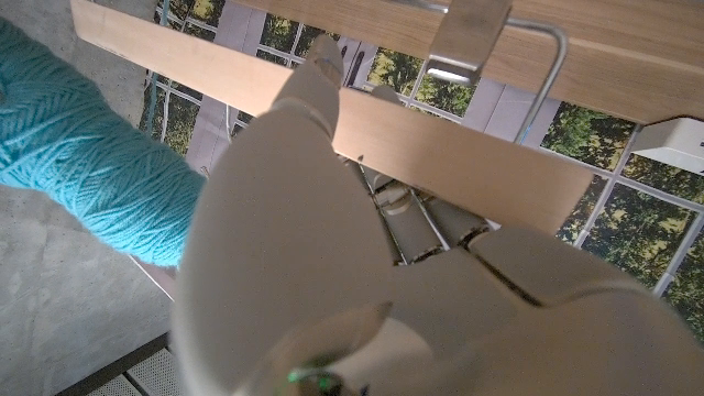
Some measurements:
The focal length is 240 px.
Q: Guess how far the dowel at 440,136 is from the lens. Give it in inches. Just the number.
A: 4.6
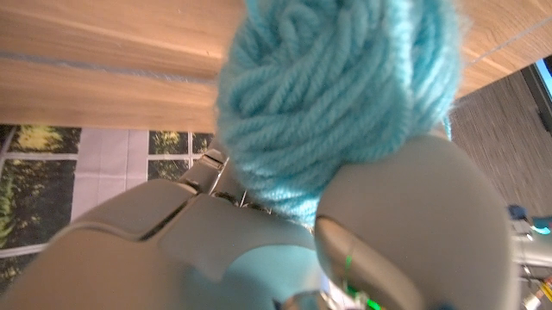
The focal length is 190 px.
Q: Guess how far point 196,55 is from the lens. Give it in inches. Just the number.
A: 14.2
